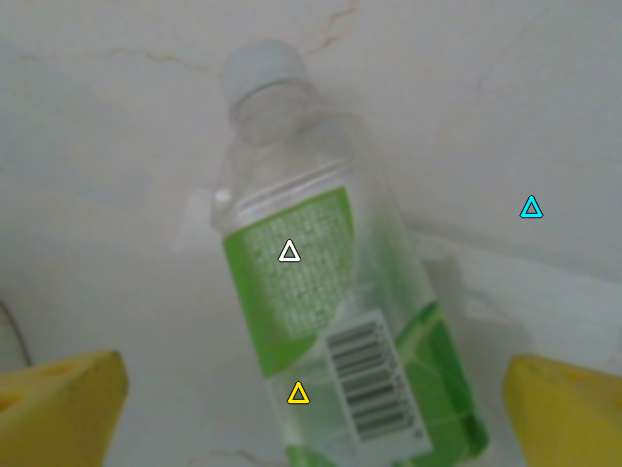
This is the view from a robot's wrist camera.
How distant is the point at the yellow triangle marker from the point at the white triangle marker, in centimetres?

Roughly 3.6 centimetres.

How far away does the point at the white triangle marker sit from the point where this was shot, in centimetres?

Roughly 10.1 centimetres.

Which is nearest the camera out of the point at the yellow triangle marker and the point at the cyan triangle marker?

The point at the yellow triangle marker.

